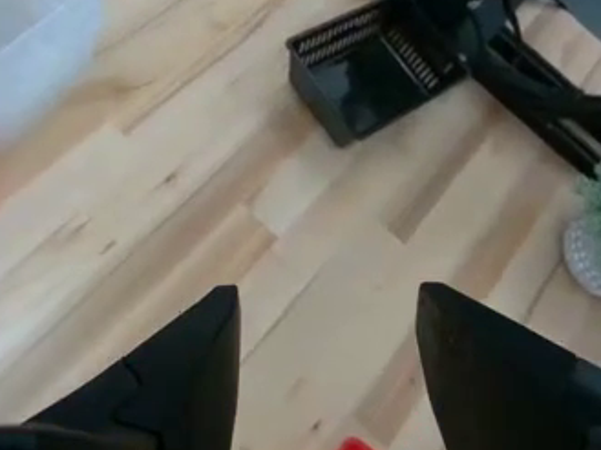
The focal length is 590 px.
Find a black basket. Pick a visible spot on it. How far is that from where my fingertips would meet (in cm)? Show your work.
Where the fingertips would meet: pixel (329, 312), depth: about 11.0 cm
Black basket: pixel (371, 64), depth: about 60.5 cm
Forward = object depth - fingertip depth = 60.5 - 11.0 = 49.5 cm
Right of the fingertips: about 9.0 cm
Down from the fingertips: about -16.6 cm
Straight-line distance = sqrt(forward^2 + right^2 + down^2) = sqrt(49.5^2 + 9.0^2 + (-16.6)^2) = 53.0 cm
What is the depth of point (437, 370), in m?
0.10
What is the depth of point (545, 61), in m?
0.66
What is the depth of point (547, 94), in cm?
61.4
